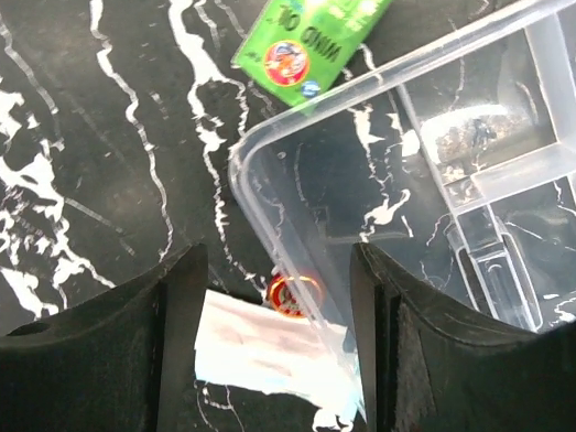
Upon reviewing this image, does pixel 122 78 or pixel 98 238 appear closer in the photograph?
pixel 122 78

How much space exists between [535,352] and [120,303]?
7.7 cm

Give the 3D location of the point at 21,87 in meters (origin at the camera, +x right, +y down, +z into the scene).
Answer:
(-0.116, -0.056, 0.189)

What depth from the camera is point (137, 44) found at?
174 millimetres

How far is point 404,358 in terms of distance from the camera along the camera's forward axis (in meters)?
0.077

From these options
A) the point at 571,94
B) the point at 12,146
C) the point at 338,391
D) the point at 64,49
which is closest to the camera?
the point at 571,94

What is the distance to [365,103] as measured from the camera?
0.559ft

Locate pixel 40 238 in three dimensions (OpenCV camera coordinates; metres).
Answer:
(-0.125, 0.011, 0.221)

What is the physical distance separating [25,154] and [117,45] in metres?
0.072

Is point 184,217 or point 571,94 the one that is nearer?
point 571,94

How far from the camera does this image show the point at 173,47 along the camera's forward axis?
17.3 cm

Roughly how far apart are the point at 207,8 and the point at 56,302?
6.82 inches

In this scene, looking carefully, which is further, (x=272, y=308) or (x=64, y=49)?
(x=272, y=308)

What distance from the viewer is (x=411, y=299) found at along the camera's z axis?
0.298ft

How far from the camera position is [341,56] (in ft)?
0.482

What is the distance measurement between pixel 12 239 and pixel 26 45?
0.324ft

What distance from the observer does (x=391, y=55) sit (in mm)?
162

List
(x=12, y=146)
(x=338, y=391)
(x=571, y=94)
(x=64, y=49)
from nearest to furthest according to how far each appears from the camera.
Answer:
(x=571, y=94) < (x=64, y=49) < (x=12, y=146) < (x=338, y=391)

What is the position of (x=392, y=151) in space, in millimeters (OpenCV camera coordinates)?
(43, -27, 177)

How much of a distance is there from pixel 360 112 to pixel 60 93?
130mm

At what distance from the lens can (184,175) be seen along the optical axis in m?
0.195

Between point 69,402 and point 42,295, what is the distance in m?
0.205

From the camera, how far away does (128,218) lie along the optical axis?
20.9cm
